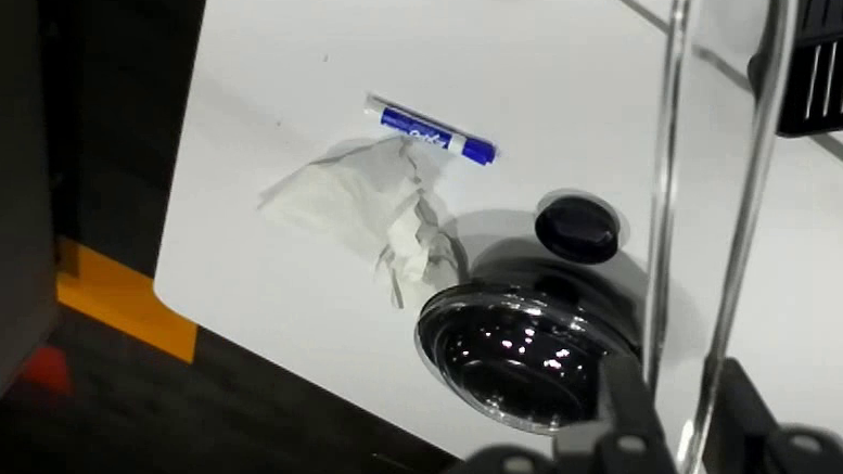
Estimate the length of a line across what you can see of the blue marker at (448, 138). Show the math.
True size ≈ 12.2 cm
Edge pixels: (364, 105), (494, 157)
Apparent size = √((494 − 364)² + (157 − 105)²) = 140 px
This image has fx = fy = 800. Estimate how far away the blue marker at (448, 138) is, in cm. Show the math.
Depth = focal length × true size ÷ apparent size = 800 × 12.2 ÷ 140 = 69.7 cm
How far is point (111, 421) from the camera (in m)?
4.18
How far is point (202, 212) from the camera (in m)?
0.94
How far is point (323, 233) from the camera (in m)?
0.89
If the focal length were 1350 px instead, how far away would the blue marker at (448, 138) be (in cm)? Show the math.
Depth = focal length × true size ÷ apparent size = 1350 × 12.2 ÷ 140 = 117.6 cm
